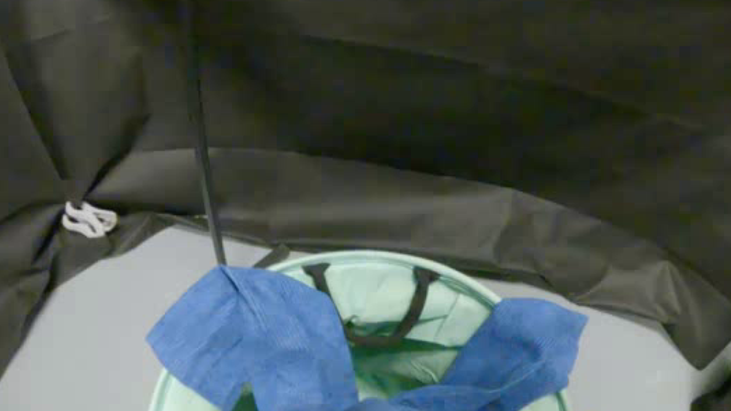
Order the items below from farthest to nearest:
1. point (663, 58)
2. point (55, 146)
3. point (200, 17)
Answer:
point (55, 146), point (200, 17), point (663, 58)

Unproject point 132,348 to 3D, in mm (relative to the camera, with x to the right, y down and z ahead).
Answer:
(-496, 314, 803)

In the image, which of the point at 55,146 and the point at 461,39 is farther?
the point at 55,146

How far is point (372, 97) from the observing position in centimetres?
70.1

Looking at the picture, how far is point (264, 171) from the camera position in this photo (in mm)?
864

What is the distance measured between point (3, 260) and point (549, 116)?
3.681ft

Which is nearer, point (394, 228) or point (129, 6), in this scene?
point (129, 6)

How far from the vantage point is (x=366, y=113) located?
2.394 feet

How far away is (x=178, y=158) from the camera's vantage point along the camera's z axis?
2.890ft

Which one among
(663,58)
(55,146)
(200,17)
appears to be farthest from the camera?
(55,146)

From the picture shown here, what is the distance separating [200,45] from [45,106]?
1.109ft

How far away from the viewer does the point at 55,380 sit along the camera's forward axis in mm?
727

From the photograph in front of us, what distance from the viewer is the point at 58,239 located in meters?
0.869

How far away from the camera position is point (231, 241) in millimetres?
993

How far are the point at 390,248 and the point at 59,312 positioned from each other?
783mm

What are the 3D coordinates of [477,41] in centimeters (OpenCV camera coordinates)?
(15.2, -27.1, 58.4)

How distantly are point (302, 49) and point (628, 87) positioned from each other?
483mm

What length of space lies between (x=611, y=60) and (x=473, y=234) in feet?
1.547

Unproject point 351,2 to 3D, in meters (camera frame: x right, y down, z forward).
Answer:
(-0.018, -0.326, 0.564)

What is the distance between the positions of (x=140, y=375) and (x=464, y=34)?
0.898 metres

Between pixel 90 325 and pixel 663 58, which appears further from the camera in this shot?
pixel 90 325

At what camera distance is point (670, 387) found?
0.745 metres

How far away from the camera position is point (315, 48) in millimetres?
638
